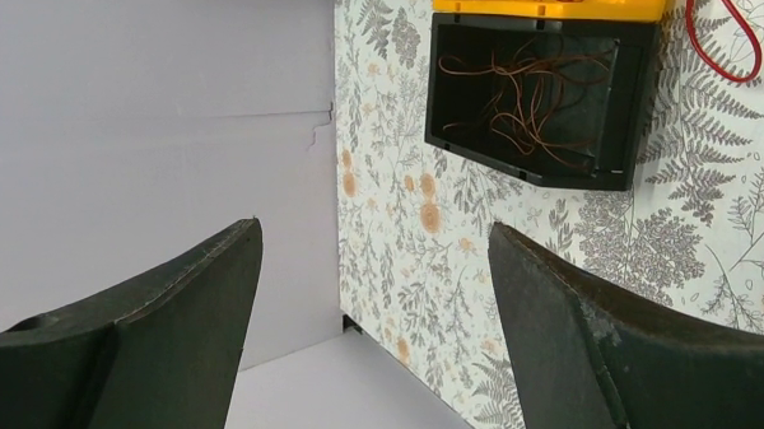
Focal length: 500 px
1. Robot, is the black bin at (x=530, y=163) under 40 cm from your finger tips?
yes
